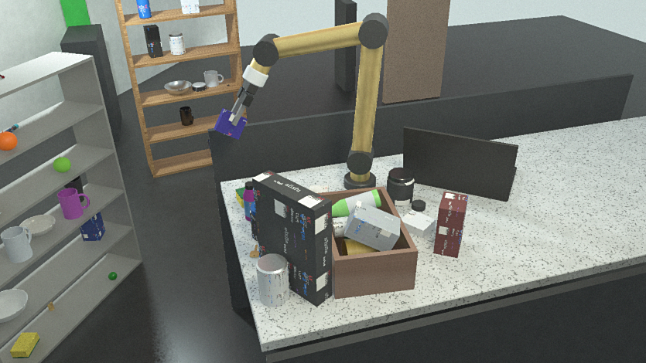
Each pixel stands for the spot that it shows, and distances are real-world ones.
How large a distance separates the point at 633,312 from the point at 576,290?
8.73 inches

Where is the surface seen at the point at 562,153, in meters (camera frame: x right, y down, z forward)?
(0.868, -0.102, 1.900)

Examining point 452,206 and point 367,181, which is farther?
point 367,181

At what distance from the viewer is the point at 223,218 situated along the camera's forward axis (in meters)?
1.998

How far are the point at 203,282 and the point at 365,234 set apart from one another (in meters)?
1.341

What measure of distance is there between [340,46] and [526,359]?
943mm

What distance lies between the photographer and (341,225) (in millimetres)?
1382

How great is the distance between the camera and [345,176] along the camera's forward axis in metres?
1.704

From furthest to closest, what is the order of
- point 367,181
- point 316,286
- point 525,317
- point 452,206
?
point 367,181 > point 452,206 > point 316,286 > point 525,317

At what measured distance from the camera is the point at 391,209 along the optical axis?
1.382m

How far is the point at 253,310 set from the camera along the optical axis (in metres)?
1.234

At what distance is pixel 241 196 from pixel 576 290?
94.5cm

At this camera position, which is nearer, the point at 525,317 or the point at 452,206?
the point at 525,317

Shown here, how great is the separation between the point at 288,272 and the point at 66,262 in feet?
4.501

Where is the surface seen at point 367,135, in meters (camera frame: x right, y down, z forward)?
(0.137, -0.141, 1.592)

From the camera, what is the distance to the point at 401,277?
126.4 centimetres

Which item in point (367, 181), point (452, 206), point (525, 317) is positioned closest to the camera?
point (525, 317)

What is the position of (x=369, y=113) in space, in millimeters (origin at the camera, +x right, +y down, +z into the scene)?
(139, -202, 1554)

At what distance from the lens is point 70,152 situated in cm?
218.7

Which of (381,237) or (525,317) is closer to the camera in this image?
(525,317)

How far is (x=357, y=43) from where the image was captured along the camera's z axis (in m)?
1.470

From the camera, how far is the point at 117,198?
234.9cm

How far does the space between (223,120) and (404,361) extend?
94.2 centimetres
